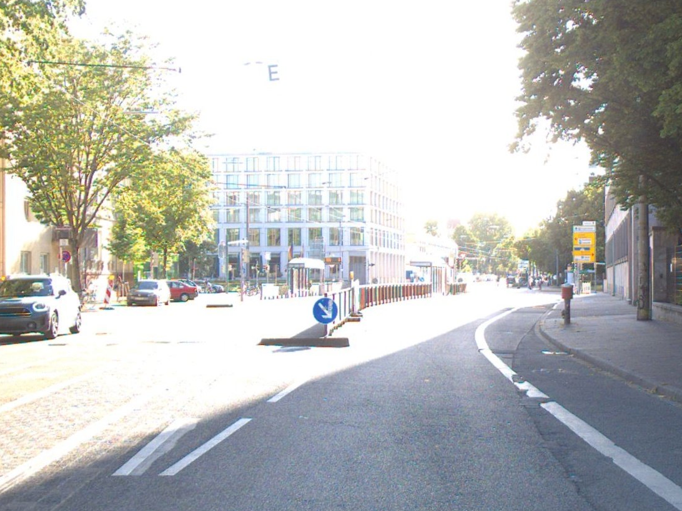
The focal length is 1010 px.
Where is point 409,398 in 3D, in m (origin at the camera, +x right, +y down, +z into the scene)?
(0.90, 1.79, 13.24)

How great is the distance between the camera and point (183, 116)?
54.4 metres

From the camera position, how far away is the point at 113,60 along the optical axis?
4825 cm

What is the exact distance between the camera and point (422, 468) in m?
8.35

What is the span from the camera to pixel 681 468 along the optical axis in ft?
27.4

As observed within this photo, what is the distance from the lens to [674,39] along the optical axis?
608 inches

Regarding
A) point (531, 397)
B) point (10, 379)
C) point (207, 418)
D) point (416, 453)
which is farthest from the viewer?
point (10, 379)

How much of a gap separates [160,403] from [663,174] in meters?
18.9

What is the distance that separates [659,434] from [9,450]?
247 inches

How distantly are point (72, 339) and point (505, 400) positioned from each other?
15.8 metres

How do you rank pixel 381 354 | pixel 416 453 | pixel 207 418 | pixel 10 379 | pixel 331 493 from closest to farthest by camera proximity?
pixel 331 493
pixel 416 453
pixel 207 418
pixel 10 379
pixel 381 354

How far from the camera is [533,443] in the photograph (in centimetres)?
972

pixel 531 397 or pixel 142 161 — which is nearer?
pixel 531 397

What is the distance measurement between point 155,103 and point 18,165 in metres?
6.90

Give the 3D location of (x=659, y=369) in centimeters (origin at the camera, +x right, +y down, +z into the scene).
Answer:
(534, 182, 1650)

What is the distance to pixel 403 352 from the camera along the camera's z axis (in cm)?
2132

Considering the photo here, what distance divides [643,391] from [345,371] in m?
4.96

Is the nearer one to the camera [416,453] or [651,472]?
[651,472]

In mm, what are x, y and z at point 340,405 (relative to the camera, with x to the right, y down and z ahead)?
(-5, 1746, 12295)

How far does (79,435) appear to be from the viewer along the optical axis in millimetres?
9984

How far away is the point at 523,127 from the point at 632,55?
1198 centimetres

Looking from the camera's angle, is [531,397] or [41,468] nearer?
[41,468]

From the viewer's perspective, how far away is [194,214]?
74.6m
